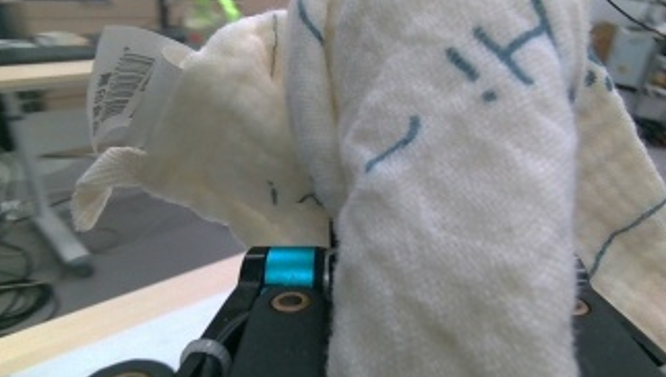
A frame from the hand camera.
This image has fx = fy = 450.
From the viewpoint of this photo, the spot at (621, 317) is 7.5 centimetres away.
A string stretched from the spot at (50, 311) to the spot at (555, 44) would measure 156.7 centimetres.
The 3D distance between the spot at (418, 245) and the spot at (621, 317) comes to 4.3 centimetres.
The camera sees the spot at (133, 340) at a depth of 37.4 centimetres.
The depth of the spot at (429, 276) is 6.0 centimetres.
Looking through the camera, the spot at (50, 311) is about 132.7 centimetres away.
